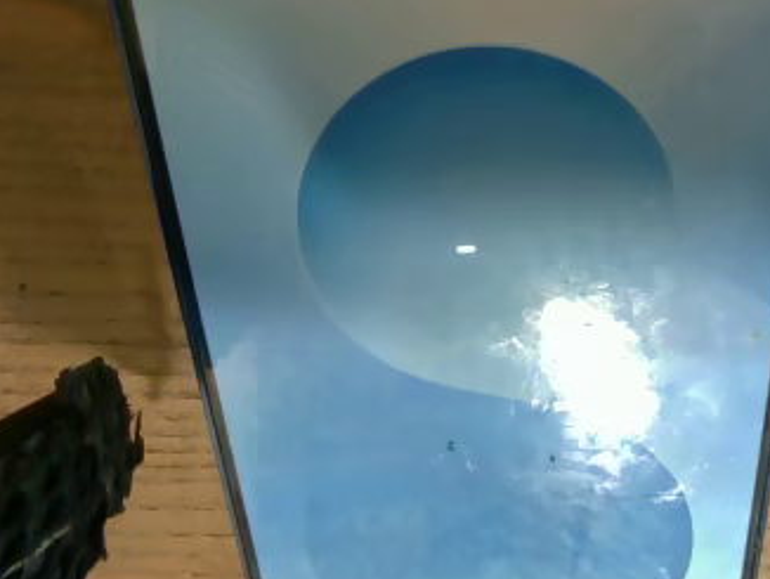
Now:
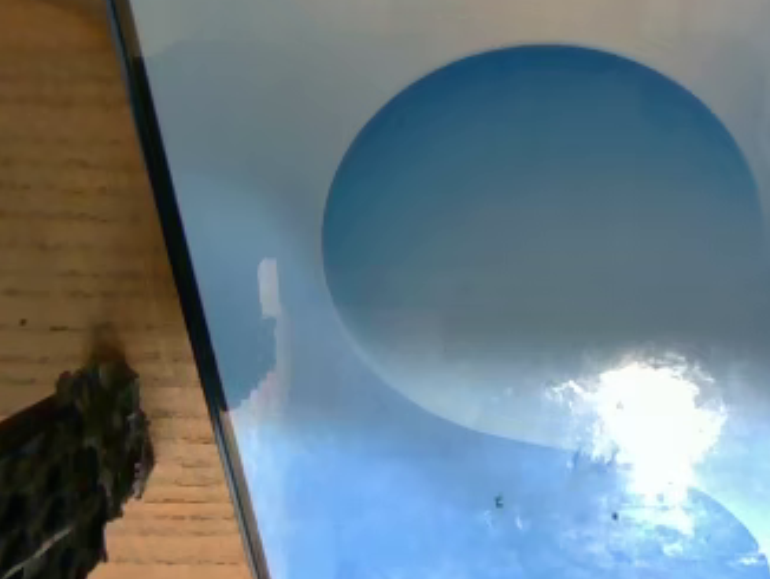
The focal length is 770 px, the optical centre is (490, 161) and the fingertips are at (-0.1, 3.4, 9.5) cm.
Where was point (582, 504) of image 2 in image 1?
[523, 448]
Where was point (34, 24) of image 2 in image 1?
[40, 20]
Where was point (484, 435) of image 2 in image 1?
[439, 387]
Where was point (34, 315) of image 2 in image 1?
[33, 280]
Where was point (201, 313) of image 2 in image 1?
[190, 280]
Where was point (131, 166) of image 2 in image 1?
[127, 149]
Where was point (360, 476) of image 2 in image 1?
[328, 423]
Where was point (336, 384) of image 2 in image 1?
[308, 341]
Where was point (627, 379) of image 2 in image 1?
[562, 335]
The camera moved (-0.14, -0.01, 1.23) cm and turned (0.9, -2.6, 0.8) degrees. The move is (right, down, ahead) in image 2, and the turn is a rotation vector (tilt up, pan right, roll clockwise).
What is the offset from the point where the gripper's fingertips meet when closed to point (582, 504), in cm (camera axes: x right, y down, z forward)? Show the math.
Match in image 1: (523, 448)
Lens distortion: small
Without the rotation = (523, 448) rotated by (-0.9, 2.6, -0.8) degrees = (563, 462)
Shift in y = 462 - 504 = -42 px
Pixels from centre = 462 - 161 = 301 px
Depth = (focal length * move down - pixels from centre * move ahead) / shift = (770 * (-0.01) - 301 * 1.23) / (-42) = (-7.7 - 370.23) / (-42) = -377.93 / (-42) = 9.0 cm
Right of the camera = (x - centre x) * depth / focal length = (582 - 490) * 9.0 / 770 = 1.1 cm
Down from the camera = (y - centre y) * depth / focal length = (504 - 161) * 9.0 / 770 = 4.0 cm
From the fingertips = (right, down, depth) - fingertips = (1.1, 4.0, 9.0) - (-0.1, 3.4, 9.5) = (1.2, 0.6, -0.5) cm
Between the fingers? yes
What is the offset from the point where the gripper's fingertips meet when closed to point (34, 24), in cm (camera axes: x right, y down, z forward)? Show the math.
Match in image 1: (40, 20)
Lens distortion: small
Without the rotation = (40, 20) rotated by (-0.9, 2.6, -0.8) degrees = (85, 42)
Shift in x = 85 - 34 = 51 px
Pixels from centre = 85 - 490 = -405 px
Depth = (focal length * move right - pixels from centre * move ahead) / shift = (770 * (-0.14) - (-405) * 1.23) / 51 = (-107.8 - (-498.15)) / 51 = 390.35 / 51 = 7.7 cm
Right of the camera = (x - centre x) * depth / focal length = (34 - 490) * 7.7 / 770 = -4.6 cm
Down from the camera = (y - centre y) * depth / focal length = (24 - 161) * 7.7 / 770 = -1.4 cm
From the fingertips = (right, down, depth) - fingertips = (-4.6, -1.4, 7.7) - (-0.1, 3.4, 9.5) = (-4.5, -4.8, -1.8) cm
Between the fingers? no
